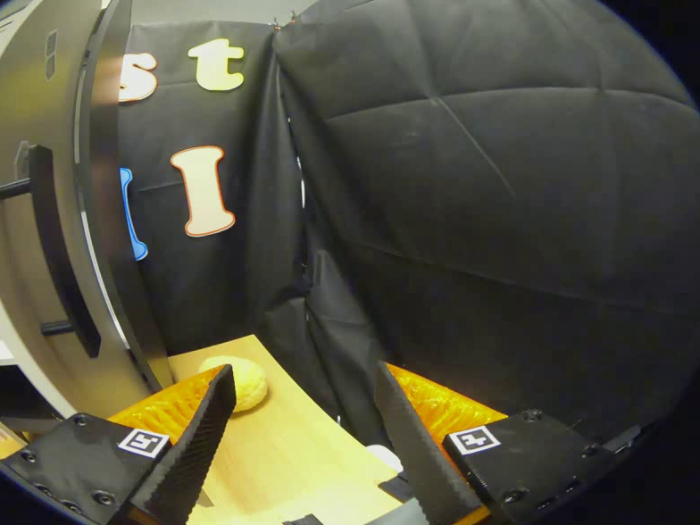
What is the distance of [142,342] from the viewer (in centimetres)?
34.8

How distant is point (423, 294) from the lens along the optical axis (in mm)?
674

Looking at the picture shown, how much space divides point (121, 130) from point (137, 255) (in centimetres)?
44.1

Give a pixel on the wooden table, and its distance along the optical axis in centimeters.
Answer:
[284,457], 43.7 centimeters

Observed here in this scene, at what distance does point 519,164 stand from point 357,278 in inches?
24.46

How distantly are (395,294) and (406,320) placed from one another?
0.295ft

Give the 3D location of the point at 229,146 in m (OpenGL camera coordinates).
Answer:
(-0.387, 0.435, -0.807)

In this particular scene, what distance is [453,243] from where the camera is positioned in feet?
1.82

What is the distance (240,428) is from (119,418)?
0.59m

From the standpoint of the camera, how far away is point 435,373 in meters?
0.72

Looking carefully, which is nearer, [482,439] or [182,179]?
[482,439]

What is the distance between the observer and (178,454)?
58 millimetres

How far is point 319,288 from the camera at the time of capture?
1.02m

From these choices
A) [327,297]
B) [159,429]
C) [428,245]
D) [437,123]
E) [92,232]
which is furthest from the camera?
[327,297]

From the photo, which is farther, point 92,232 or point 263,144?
point 263,144

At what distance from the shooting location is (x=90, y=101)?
0.591ft

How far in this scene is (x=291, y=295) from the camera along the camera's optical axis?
1.02 metres

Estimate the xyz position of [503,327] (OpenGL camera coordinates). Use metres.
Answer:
(0.320, -0.151, -0.517)
